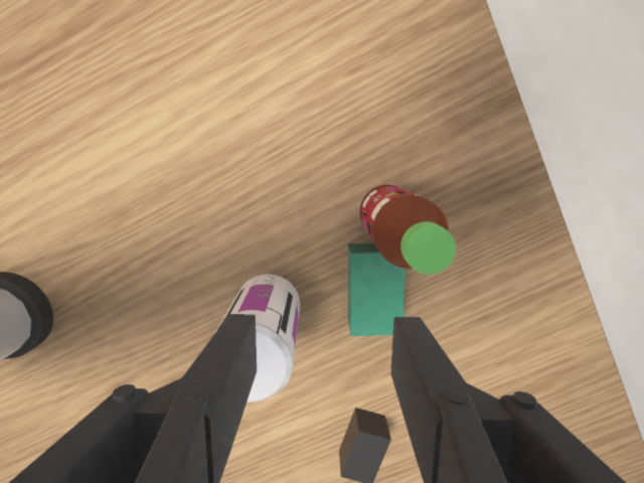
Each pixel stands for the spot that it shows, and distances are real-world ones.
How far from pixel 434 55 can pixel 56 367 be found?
50.4 centimetres

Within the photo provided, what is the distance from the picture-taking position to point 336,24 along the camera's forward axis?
0.33 m

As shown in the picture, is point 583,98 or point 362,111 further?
point 583,98

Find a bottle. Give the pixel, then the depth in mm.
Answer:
(408, 229), 233 mm

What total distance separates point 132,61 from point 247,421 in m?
0.39

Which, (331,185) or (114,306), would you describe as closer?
(331,185)

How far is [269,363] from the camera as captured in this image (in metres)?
0.28

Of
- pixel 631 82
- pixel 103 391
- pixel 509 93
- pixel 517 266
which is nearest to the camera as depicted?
pixel 509 93

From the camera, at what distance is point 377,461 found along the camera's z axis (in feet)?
1.30

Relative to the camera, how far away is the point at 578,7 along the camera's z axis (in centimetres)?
91.8

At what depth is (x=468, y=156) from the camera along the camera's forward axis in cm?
36.1

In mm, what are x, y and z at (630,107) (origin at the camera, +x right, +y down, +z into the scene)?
(802, -349, 972)

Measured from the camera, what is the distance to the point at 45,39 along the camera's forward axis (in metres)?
0.34

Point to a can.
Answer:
(271, 330)

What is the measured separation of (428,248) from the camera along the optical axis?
0.22 metres

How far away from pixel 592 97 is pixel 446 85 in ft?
2.89

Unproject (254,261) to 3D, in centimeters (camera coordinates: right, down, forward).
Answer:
(-7.0, 2.0, 38.4)

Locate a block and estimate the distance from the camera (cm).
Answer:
[373,292], 35.4 cm

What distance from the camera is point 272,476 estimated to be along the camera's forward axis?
0.45 m

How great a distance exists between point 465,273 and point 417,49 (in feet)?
0.73
